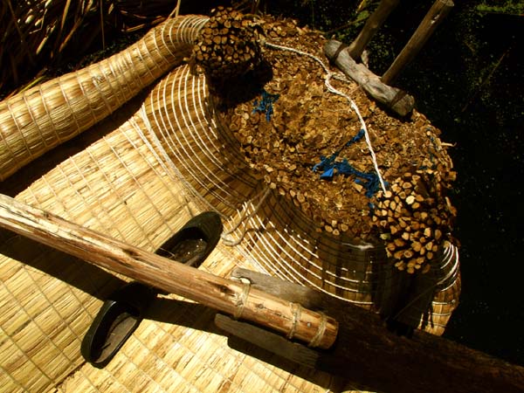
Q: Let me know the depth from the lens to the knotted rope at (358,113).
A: Its depth is about 183.4cm.
